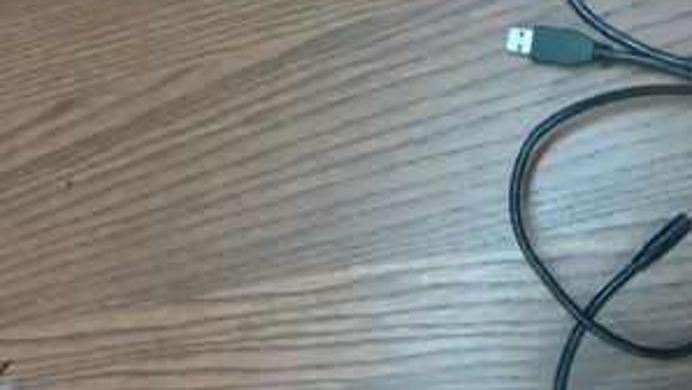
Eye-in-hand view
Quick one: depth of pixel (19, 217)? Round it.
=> approximately 0.43 m
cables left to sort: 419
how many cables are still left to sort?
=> there are 419 cables left to sort.
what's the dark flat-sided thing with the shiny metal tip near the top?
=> a usb plug
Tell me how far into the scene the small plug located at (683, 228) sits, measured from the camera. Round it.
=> approximately 0.32 m
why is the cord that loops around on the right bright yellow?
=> it isn't yellow, the looping cord is black.
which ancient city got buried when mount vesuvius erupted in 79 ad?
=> pompeii was buried by that eruption, along with nearby towns like herculaneum.
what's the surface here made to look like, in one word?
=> wood
